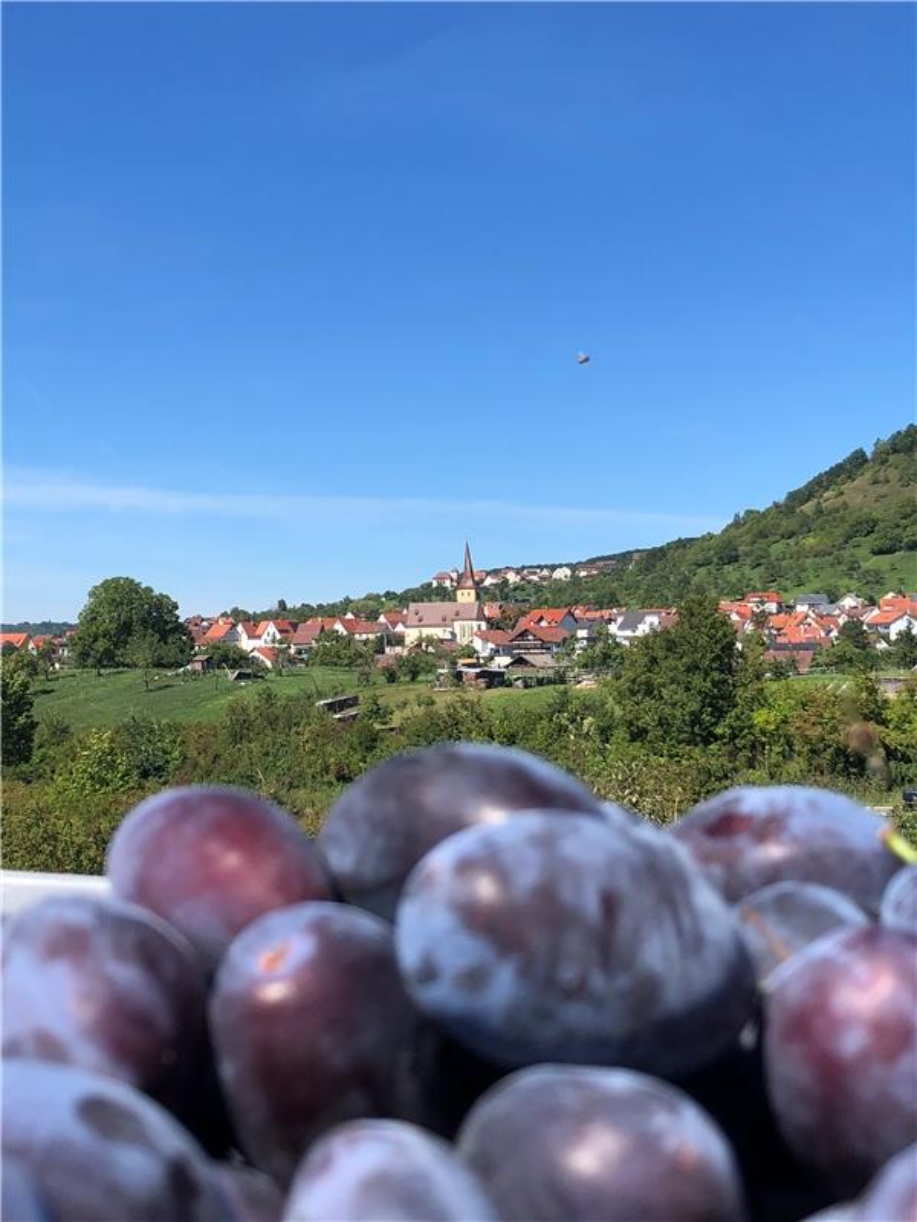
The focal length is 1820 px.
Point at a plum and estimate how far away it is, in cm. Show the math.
Pixel: (572, 946)
Edge pixels: (398, 909), (752, 986)
Span in pixels = sqrt((752 - 398)^2 + (986 - 909)^2) = 362 px
True span: about 4.3 cm
Distance from the camera = focal length * true span / span in pixels = 1820 * 4.3 / 362 = 21.6 cm
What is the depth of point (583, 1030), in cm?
21.6
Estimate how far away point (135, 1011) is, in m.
0.216
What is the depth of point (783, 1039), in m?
0.216
